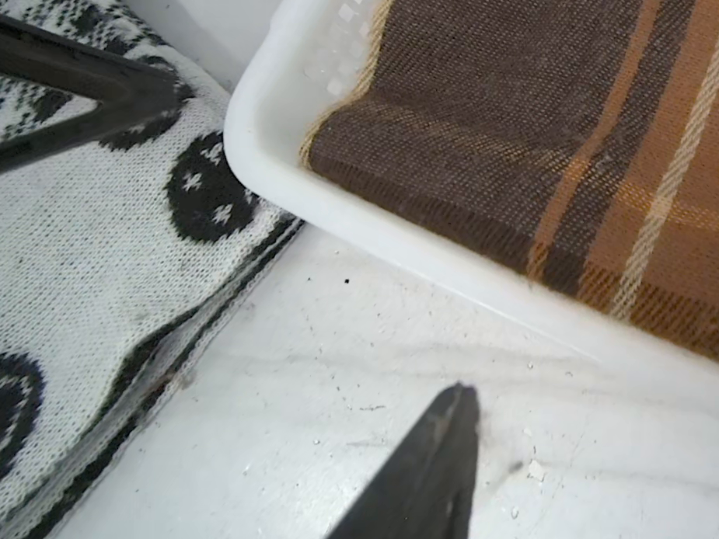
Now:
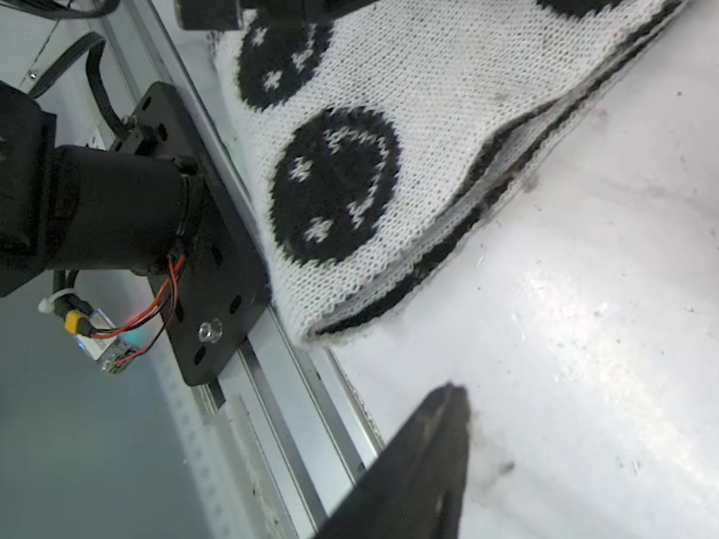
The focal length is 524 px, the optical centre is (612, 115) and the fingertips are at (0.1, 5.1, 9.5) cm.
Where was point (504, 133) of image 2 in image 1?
[148, 345]
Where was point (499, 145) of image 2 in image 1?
[146, 355]
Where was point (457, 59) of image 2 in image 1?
[106, 291]
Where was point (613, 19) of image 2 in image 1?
[241, 239]
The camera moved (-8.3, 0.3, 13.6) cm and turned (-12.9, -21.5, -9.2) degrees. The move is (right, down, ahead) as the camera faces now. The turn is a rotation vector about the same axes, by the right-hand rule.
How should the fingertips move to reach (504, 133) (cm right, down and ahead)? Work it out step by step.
Match in image 1: (148, 345)
Lens distortion: small
Without the rotation = (148, 345) rotated by (12.9, 21.5, 9.2) degrees = (420, 139)
Shift in x = 420 - 504 = -84 px
Pixels from centre = 420 - 612 = -192 px
Depth = (focal length * move right - pixels from centre * move ahead) / shift = (524 * (-8.3) - (-192) * 13.6) / (-84) = (-4349.2 - (-2611.2)) / (-84) = -1738 / (-84) = 20.7 cm
Right of the camera = (x - centre x) * depth / focal length = (504 - 612) * 20.7 / 524 = -4.3 cm
Down from the camera = (y - centre y) * depth / focal length = (133 - 115) * 20.7 / 524 = 0.7 cm
Offset = (right, down, depth) - fingertips = (-4.3, 0.7, 20.7) - (0.1, 5.1, 9.5) = (-4.4, -4.4, 11.2) cm
Between the fingers? no
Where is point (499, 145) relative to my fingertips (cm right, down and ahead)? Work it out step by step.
Match in image 1: (146, 355)
Lens distortion: small
Without the rotation = (146, 355) rotated by (12.9, 21.5, 9.2) degrees = (419, 146)
Shift in x = 419 - 499 = -80 px
Pixels from centre = 419 - 612 = -193 px
Depth = (focal length * move right - pixels from centre * move ahead) / shift = (524 * (-8.3) - (-193) * 13.6) / (-80) = (-4349.2 - (-2624.8)) / (-80) = -1724.4 / (-80) = 21.6 cm
Right of the camera = (x - centre x) * depth / focal length = (499 - 612) * 21.6 / 524 = -4.7 cm
Down from the camera = (y - centre y) * depth / focal length = (145 - 115) * 21.6 / 524 = 1.2 cm
Offset = (right, down, depth) - fingertips = (-4.7, 1.2, 21.6) - (0.1, 5.1, 9.5) = (-4.8, -3.9, 12.1) cm
Between the fingers? no
